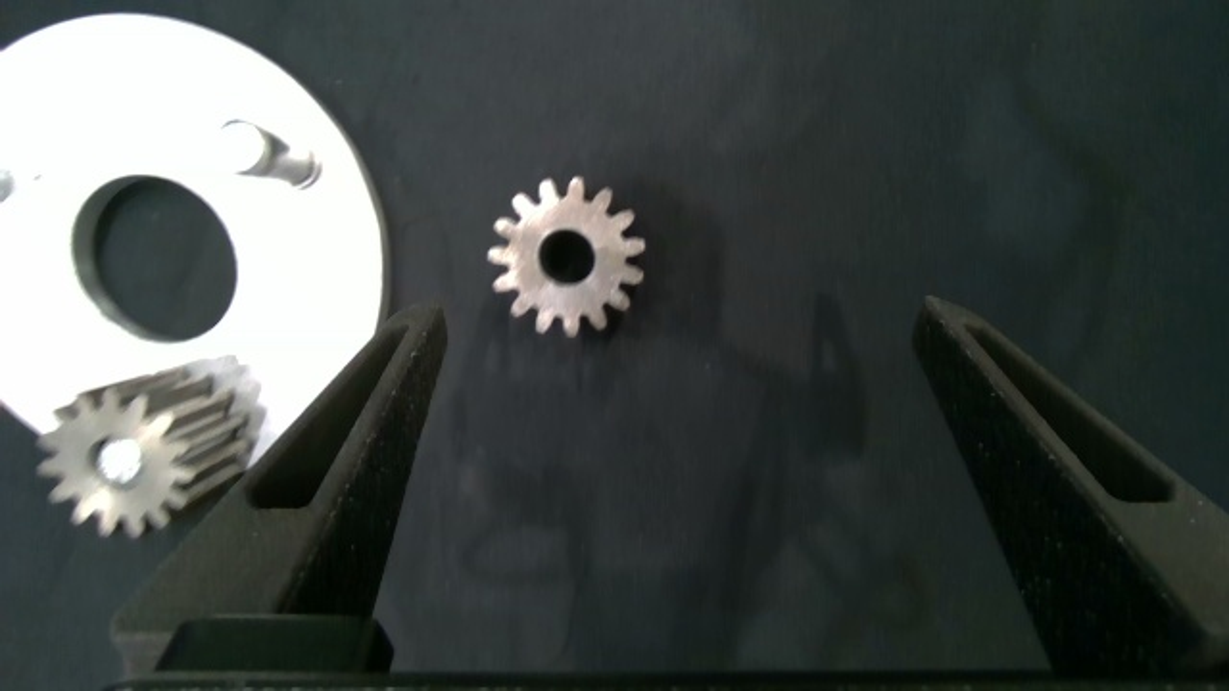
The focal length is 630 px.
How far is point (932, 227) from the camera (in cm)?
18.8
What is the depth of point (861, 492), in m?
0.203
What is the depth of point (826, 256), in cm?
19.0
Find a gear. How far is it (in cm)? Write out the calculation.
Location: (569, 296)
Edge pixels: (513, 204), (619, 310)
Span in pixels = √((619 - 513)² + (310 - 204)²) = 150 px
Actual span ≈ 4.0 cm
Depth = focal length · actual span / span in pixels = 630 · 4.0 / 150 = 16.8 cm
